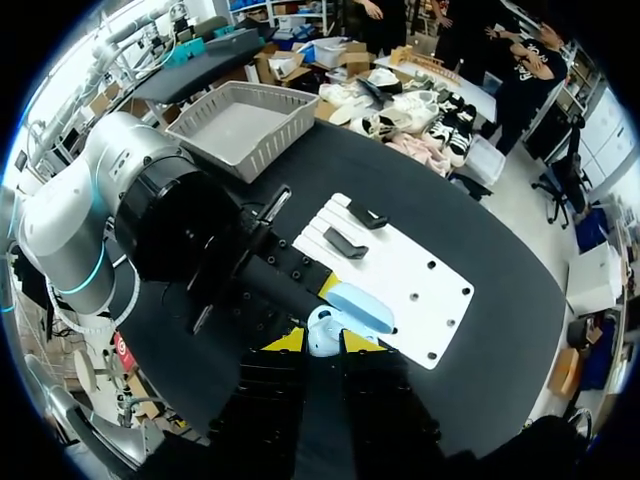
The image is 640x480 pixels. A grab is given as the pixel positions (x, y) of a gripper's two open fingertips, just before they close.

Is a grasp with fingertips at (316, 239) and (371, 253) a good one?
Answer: Yes

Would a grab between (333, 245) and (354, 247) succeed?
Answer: No

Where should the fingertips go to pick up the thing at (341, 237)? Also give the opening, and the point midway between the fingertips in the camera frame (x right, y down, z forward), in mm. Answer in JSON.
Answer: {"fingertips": [[335, 258], [351, 237]], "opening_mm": 42, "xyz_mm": [29, -5, 317]}

